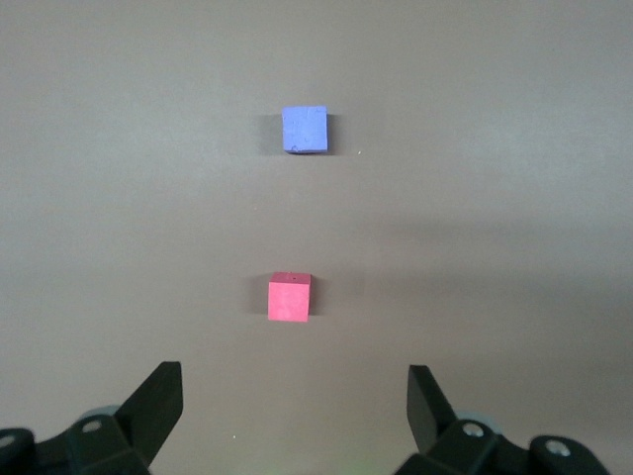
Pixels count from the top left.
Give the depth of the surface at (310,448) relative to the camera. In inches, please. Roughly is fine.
27 inches
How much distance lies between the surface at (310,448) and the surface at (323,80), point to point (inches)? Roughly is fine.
24 inches
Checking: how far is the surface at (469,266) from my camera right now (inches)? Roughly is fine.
24 inches
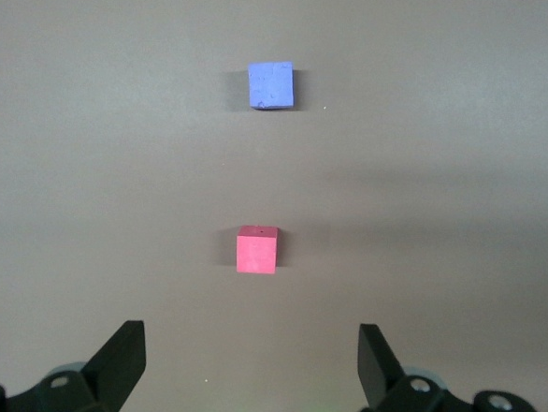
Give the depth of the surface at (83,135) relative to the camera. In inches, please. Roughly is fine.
23 inches
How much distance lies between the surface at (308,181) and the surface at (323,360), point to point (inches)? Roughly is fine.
13 inches
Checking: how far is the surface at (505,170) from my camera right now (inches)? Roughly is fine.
23 inches
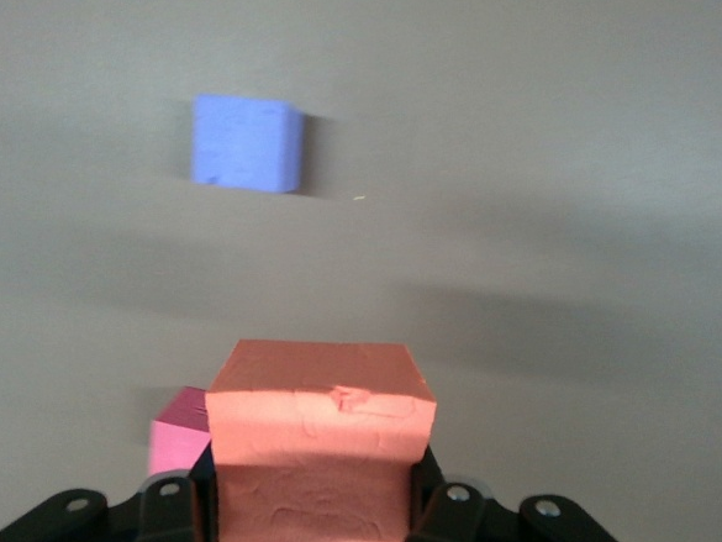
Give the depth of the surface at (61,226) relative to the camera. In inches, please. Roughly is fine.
16 inches
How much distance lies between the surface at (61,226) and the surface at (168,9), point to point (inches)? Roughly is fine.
8 inches
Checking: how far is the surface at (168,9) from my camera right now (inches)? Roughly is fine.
14 inches
